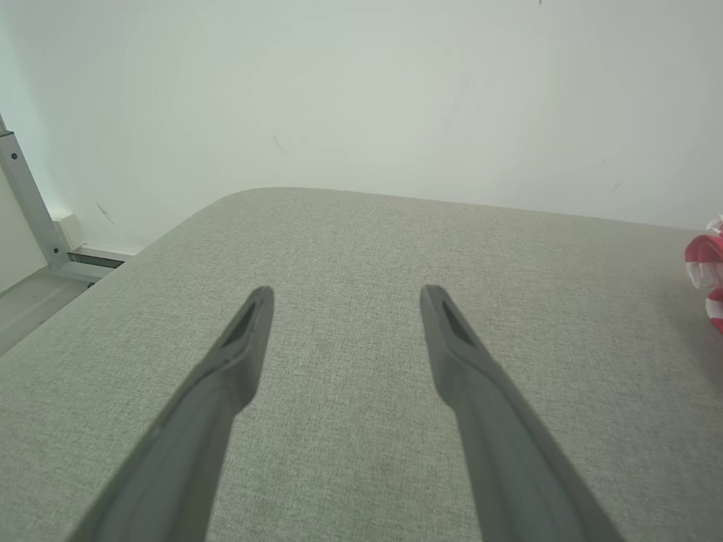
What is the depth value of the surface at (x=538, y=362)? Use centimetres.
I'd estimate 25 cm.
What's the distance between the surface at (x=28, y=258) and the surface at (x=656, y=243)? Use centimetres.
Estimated: 121 cm.
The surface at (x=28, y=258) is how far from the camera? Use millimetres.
The camera is 833 mm from the surface at (x=28, y=258).
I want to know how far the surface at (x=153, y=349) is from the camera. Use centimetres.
25 cm or so.
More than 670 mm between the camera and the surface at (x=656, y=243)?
no
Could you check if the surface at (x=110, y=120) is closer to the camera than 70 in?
yes
